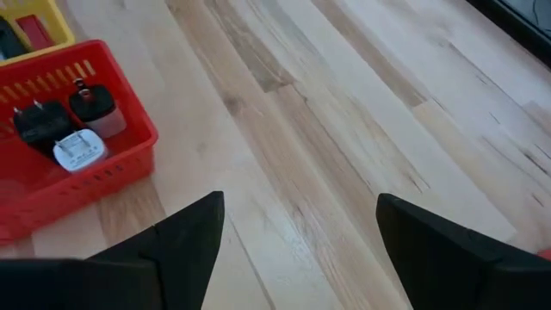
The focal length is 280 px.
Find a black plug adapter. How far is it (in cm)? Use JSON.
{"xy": [45, 124], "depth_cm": 20.1}
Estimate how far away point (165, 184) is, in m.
0.234
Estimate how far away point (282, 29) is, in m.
0.341
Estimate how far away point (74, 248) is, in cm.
20.4
